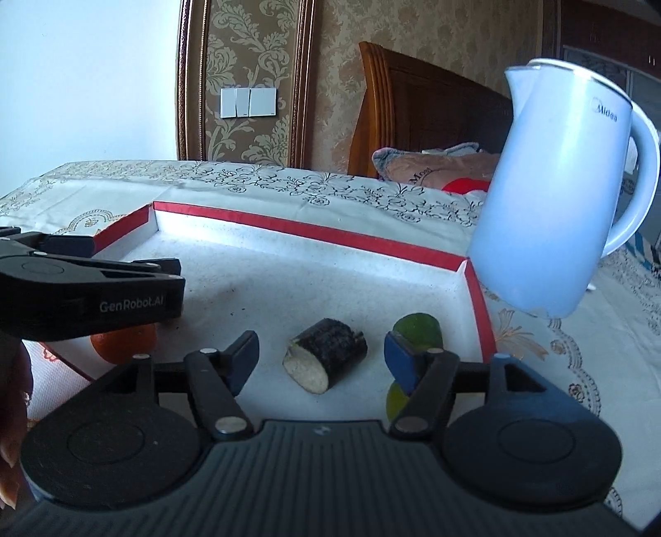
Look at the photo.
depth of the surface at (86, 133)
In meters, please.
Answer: 0.655 m
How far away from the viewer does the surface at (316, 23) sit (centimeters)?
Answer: 79.3 cm
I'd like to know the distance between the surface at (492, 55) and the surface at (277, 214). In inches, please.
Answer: 74.5 in
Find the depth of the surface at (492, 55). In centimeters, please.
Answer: 134.0 cm
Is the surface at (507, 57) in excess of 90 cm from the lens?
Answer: yes
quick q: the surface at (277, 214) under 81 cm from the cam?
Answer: yes
